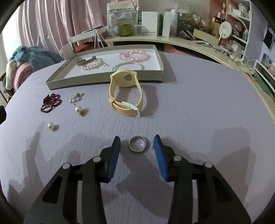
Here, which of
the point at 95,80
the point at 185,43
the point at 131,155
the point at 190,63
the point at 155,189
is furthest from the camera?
the point at 185,43

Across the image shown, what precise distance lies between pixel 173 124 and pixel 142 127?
4.4cm

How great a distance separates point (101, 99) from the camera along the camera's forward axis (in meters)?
0.179

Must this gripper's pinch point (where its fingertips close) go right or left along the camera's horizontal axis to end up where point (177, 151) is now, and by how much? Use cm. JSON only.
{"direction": "right", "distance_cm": 4.9}

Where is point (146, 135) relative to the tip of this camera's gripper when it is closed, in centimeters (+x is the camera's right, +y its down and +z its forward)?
(1.1, -0.6, 0.4)

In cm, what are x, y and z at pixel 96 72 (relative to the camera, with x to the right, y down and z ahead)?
(-10.2, -10.0, 24.3)

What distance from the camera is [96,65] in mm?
260

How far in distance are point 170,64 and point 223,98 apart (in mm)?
164

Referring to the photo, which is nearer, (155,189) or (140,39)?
(155,189)

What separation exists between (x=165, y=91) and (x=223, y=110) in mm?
125

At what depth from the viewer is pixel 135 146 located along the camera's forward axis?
12.5 cm

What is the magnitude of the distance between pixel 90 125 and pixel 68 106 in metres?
0.075

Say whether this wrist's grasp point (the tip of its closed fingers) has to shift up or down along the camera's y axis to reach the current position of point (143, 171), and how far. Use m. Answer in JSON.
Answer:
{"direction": "down", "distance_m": 0.029}

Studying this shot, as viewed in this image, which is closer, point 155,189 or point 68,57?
point 155,189

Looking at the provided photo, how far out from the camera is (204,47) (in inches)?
19.64

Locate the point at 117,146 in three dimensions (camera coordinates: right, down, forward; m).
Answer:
(-0.023, 0.038, 0.112)

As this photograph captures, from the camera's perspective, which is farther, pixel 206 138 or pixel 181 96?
pixel 181 96

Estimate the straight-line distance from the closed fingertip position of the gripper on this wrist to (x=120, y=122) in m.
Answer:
0.038

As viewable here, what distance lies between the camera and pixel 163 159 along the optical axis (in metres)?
0.076

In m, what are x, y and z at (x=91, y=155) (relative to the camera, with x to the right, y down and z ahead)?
(-0.057, 0.054, 0.117)

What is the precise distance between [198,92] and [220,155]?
13.0 cm

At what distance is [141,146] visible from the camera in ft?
0.409

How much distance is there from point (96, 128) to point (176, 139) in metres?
0.110

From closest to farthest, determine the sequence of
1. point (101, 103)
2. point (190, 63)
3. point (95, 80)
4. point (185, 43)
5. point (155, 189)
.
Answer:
point (155, 189), point (101, 103), point (95, 80), point (190, 63), point (185, 43)

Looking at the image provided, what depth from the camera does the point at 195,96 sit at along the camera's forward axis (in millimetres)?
177

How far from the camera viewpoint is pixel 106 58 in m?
0.299

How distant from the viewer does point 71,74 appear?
0.836 feet
